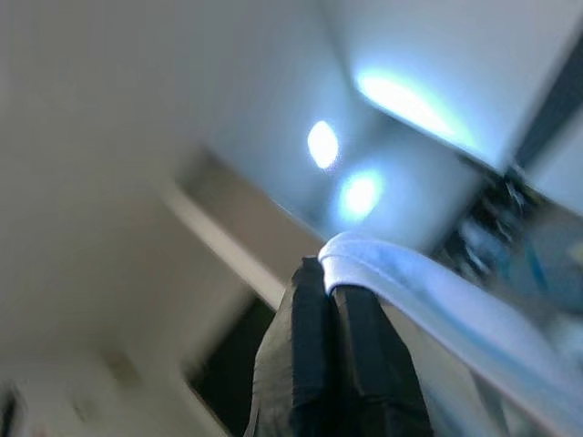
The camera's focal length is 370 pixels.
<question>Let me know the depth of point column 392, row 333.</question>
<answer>approximately 7.2 cm</answer>
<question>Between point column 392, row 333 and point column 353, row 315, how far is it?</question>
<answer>approximately 0.8 cm</answer>
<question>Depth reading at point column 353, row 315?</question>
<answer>approximately 7.2 cm</answer>
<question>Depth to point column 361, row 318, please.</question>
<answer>approximately 7.1 cm</answer>
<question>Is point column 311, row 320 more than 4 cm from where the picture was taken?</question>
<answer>yep</answer>
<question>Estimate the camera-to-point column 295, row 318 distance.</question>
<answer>approximately 7.2 cm</answer>
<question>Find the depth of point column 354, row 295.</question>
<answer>approximately 7.9 cm</answer>
